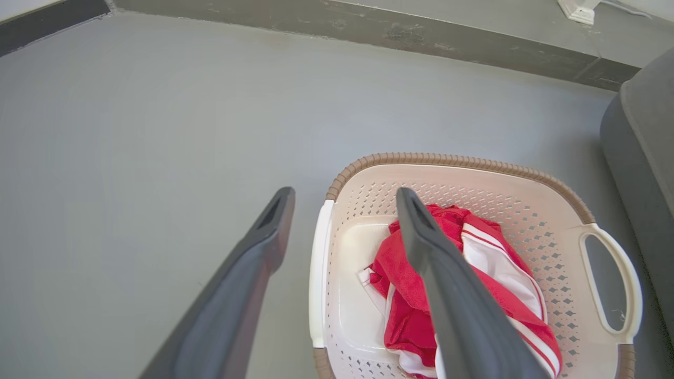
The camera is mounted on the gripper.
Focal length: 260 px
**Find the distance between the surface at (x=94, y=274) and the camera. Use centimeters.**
About 29.5 cm from the camera.

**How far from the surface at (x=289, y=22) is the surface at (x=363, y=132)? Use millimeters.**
roughly 270 mm

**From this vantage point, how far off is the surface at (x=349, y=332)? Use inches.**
It's 11.8 in away.

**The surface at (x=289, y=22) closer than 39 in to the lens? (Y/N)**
Y

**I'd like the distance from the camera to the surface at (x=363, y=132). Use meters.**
Roughly 0.435 m.

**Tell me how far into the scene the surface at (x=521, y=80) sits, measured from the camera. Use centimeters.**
About 54.6 cm.

